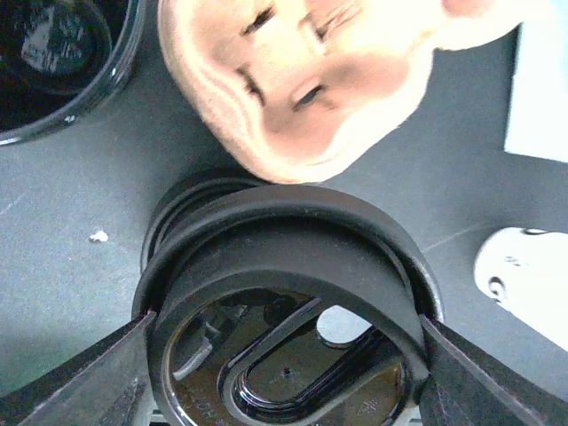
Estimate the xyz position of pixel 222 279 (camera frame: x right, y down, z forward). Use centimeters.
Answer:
(-1.3, 1.3, 7.2)

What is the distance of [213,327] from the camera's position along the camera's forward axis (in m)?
0.086

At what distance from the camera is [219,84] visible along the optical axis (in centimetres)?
13.8

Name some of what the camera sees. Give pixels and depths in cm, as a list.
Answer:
- black lid (284, 266): 7.1 cm

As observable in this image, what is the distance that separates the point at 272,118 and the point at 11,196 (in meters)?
0.139

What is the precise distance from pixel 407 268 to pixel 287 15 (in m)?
0.145

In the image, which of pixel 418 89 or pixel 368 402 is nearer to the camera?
pixel 368 402

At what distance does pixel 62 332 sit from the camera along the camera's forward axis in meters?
0.198

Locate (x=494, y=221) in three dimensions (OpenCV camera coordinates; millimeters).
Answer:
(167, 5, 275)

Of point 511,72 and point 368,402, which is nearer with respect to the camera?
point 368,402

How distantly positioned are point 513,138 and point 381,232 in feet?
0.763

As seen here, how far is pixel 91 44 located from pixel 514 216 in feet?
1.023

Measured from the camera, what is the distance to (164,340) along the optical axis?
0.081 m

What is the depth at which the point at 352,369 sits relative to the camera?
0.290ft

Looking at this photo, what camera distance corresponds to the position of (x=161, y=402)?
8.7 cm

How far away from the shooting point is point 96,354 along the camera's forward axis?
6.7cm

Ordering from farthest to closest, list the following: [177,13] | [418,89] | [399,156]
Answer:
1. [399,156]
2. [418,89]
3. [177,13]

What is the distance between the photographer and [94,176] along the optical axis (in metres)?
0.183
